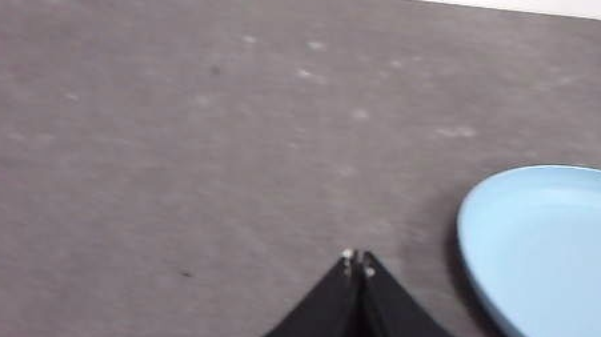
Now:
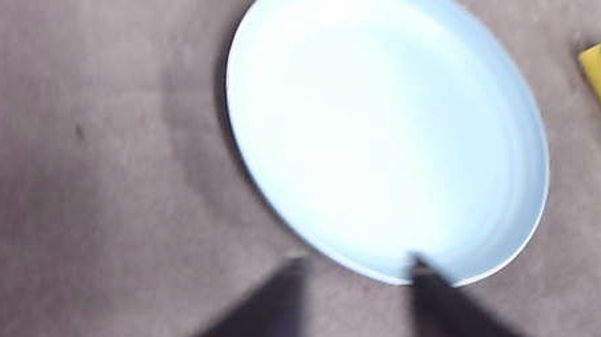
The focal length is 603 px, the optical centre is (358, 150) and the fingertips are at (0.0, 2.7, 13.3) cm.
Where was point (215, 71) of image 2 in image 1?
[445, 246]
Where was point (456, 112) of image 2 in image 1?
out of view
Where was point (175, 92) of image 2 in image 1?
[412, 261]
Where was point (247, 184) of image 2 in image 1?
[488, 334]
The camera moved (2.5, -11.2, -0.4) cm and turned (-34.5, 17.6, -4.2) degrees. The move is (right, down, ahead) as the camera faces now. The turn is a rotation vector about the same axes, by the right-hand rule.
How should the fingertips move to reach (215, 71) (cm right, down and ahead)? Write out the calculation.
In image 1: (445, 246)
Lens distortion: small
With the camera's turn undone = (445, 246) rotated by (34.5, -17.6, 4.2) degrees = (258, -141)
Parallax in y = -141 − 71 = -212 px
Pixels from centre = -141 − 150 = -291 px
Depth = (focal length × move down − pixels from centre × move ahead) / parallax = (603 × (-11.2) − (-291) × (-0.4)) / (-212) = (-6753.6 − 116.4) / (-212) = -6870 / (-212) = 32.4 cm
Right of the camera = (x − centre x) × depth / focal length = (215 − 358) × 32.4 / 603 = -7.7 cm
Down from the camera = (y − centre y) × depth / focal length = (71 − 150) × 32.4 / 603 = -4.2 cm
Offset = (right, down, depth) − fingertips = (-7.7, -4.2, 32.4) − (0.0, 2.7, 13.3) = (-7.7, -6.9, 19.1) cm
Between the fingers? no
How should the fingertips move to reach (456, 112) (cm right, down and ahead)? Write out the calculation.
In image 1: out of view, so can't triangulate
Estimated depth ≈ 38.5 cm
Right of the camera = (x − centre x) × depth / focal length = (456 − 358) × 38.5 / 603 = 6.3 cm
Down from the camera = (y − centre y) × depth / focal length = (112 − 150) × 38.5 / 603 = -2.4 cm
Offset = (right, down, depth) − fingertips = (6.3, -2.4, 38.5) − (0.0, 2.7, 13.3) = (6.3, -5.1, 25.2) cm
Between the fingers? no
